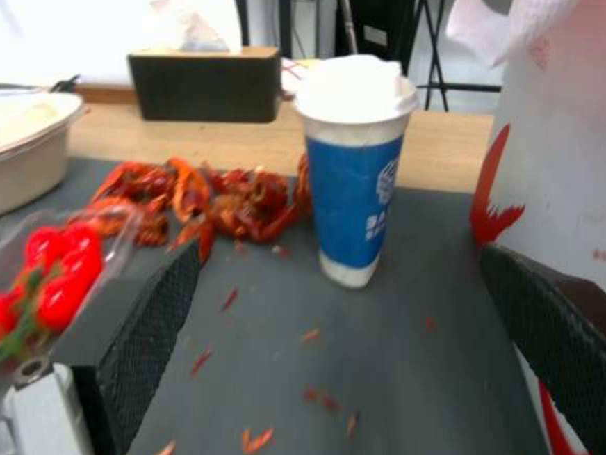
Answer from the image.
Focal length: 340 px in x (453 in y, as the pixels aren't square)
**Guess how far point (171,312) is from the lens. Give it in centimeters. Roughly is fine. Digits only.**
10

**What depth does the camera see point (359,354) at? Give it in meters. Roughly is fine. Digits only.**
0.24

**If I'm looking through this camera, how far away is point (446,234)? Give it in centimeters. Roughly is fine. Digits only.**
33

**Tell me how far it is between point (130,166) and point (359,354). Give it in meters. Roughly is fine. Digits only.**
0.28

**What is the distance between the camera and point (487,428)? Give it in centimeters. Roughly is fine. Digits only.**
20

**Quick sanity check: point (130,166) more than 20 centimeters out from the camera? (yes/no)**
yes

